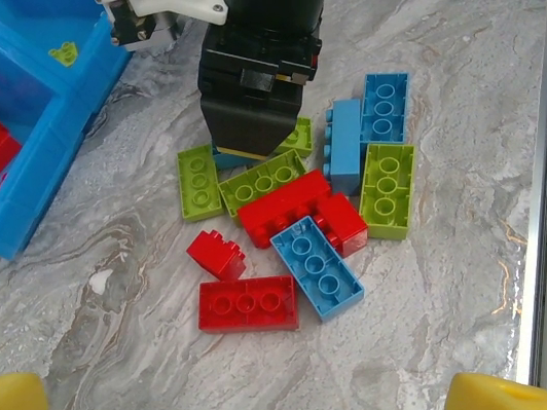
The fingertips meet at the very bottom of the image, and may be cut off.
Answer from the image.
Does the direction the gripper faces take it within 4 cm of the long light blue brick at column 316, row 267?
No.

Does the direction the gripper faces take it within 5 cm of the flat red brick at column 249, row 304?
No.

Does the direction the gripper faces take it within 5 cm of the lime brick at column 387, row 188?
No.

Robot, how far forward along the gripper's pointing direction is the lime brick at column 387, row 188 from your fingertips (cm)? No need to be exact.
20 cm.

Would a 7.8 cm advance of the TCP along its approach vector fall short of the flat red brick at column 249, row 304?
Yes.

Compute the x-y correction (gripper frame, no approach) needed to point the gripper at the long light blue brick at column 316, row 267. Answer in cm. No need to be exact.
Right 5 cm, then down 6 cm.

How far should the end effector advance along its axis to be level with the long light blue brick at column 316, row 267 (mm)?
170 mm.

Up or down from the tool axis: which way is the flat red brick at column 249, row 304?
Down.

